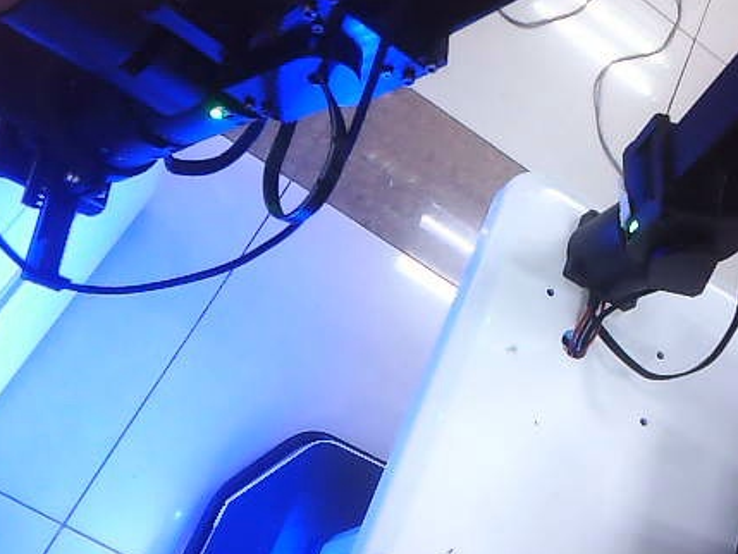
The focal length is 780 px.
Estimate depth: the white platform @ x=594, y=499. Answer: 0.478 m
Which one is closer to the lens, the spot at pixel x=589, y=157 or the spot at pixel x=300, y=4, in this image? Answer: the spot at pixel x=300, y=4
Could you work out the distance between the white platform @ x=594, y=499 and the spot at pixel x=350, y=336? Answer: 0.798 m
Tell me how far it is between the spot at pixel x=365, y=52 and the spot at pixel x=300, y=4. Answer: 0.029 m
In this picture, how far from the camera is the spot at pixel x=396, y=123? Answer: 1.406 m
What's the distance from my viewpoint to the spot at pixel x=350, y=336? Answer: 1.257 m
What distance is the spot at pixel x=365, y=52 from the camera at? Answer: 0.286 m
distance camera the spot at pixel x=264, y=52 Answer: 0.306 m
